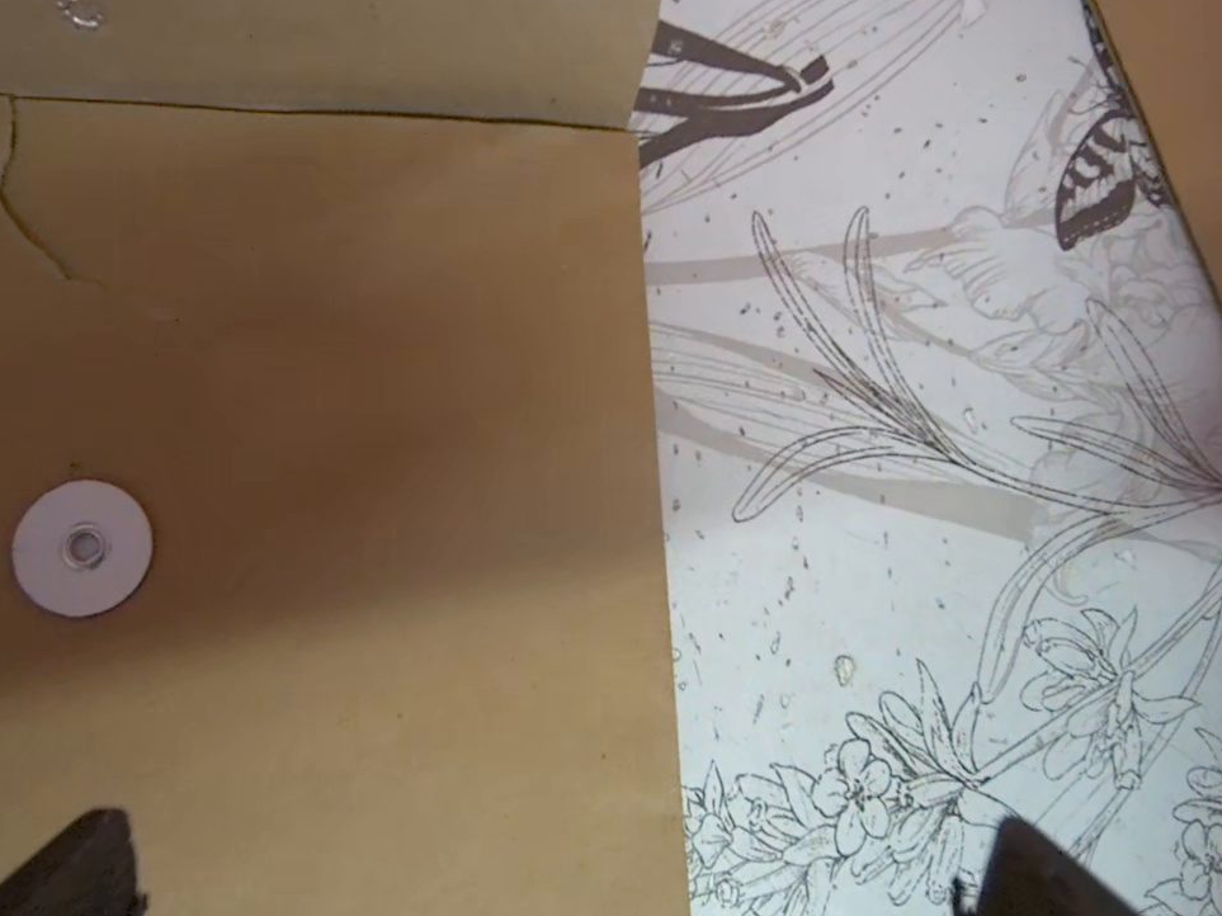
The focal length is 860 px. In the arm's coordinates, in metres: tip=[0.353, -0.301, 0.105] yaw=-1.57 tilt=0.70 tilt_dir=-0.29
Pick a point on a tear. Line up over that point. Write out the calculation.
Tear: at (14, 188)
Spot straight below the gripper: (459, 723)
Offset right in the picture ≈ -0.093 m
Offset up in the picture ≈ 0.101 m
Picture right, in the arm's axes = (cos(yaw), sin(yaw)) = (cos(-1.57), sin(-1.57)) = (0.001, -1.000)
Picture up, in the arm's axes = (-sin(yaw), cos(yaw)) = (1.000, 0.001)
Move = offset right * picture right + offset up * picture up = -0.093 * (0.001, -1.000) + 0.101 * (1.000, 0.001) = (0.101, 0.093) m
Goal = tip + move = (0.353, -0.301) + (0.101, 0.093) = (0.454, -0.208) m
Distance to move = sqrt(0.101^2 + 0.093^2) = 0.137 m
Lined up to begin with (within 0.02 m)? 0.137 >= 0.02, so no
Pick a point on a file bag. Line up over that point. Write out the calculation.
File bag: at (306, 373)
Spot straight below the gripper: (459, 723)
Offset right in the picture ≈ -0.034 m
Offset up in the picture ≈ 0.068 m
Picture right, in the arm's axes = (cos(yaw), sin(yaw)) = (cos(-1.57), sin(-1.57)) = (0.001, -1.000)
Picture up, in the arm's axes = (-sin(yaw), cos(yaw)) = (1.000, 0.001)
Move = offset right * picture right + offset up * picture up = -0.034 * (0.001, -1.000) + 0.068 * (1.000, 0.001) = (0.068, 0.034) m
Goal = tip + move = (0.353, -0.301) + (0.068, 0.034) = (0.421, -0.267) m
Distance to move = sqrt(0.068^2 + 0.034^2) = 0.076 m
Lined up to begin with (within 0.02 m)? 0.076 >= 0.02, so no
